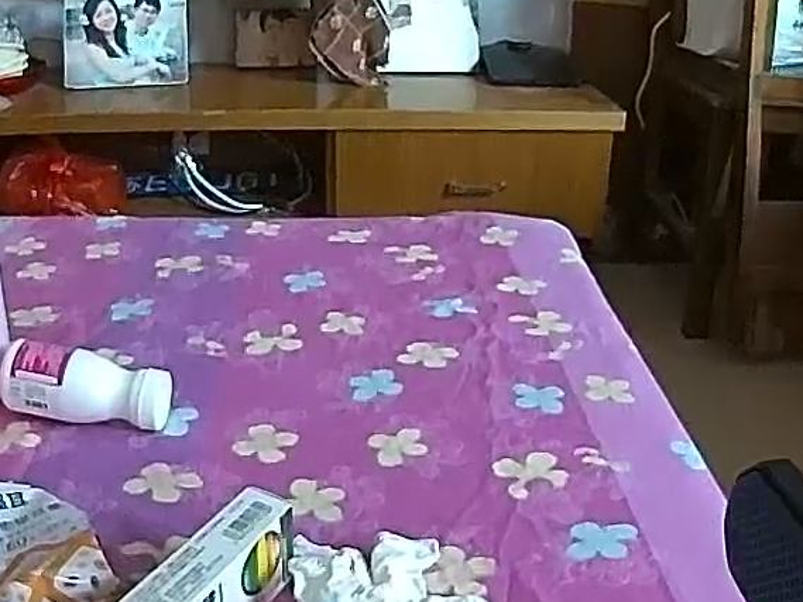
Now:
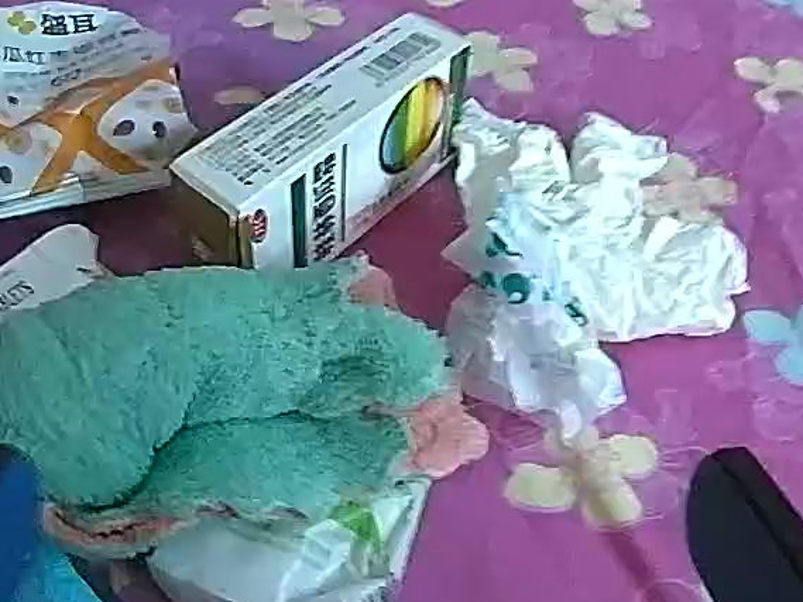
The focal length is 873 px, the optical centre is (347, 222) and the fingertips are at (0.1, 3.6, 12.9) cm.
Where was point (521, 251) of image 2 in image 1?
out of view
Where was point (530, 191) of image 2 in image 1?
[342, 597]
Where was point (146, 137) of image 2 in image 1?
[86, 587]
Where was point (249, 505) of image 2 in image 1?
out of view
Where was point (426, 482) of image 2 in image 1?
out of view
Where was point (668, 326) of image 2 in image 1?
out of view
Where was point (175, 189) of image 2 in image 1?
out of view
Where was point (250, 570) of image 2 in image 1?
out of view
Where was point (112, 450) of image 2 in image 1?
out of view
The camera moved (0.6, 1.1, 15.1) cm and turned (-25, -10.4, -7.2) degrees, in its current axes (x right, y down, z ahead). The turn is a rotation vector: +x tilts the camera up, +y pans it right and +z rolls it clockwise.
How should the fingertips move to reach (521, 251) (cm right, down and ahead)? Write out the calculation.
Same point in image 1: out of view, so can't triangulate
Estimated depth ≈ 20.7 cm
Right of the camera = (x − centre x) × depth ÷ focal length = (521 − 347) × 20.7 ÷ 873 = 4.1 cm
Down from the camera = (y − centre y) × depth ÷ focal length = (251 − 222) × 20.7 ÷ 873 = 0.7 cm
Offset = (right, down, depth) − fingertips = (4.1, 0.7, 20.7) − (0.1, 3.6, 12.9) = (4.0, -2.9, 7.8) cm
Between the fingers? no
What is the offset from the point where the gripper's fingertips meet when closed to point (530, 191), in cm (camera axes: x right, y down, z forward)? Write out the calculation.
Same point in image 1: (342, 597)
Lens distortion: too large to triangulate
Estimated depth ≈ 24.9 cm
Right of the camera = (x − centre x) × depth ÷ focal length = (530 − 347) × 24.9 ÷ 873 = 5.2 cm
Down from the camera = (y − centre y) × depth ÷ focal length = (191 − 222) × 24.9 ÷ 873 = -0.9 cm
Offset = (right, down, depth) − fingertips = (5.2, -0.9, 24.9) − (0.1, 3.6, 12.9) = (5.1, -4.5, 12.0) cm
Between the fingers? no
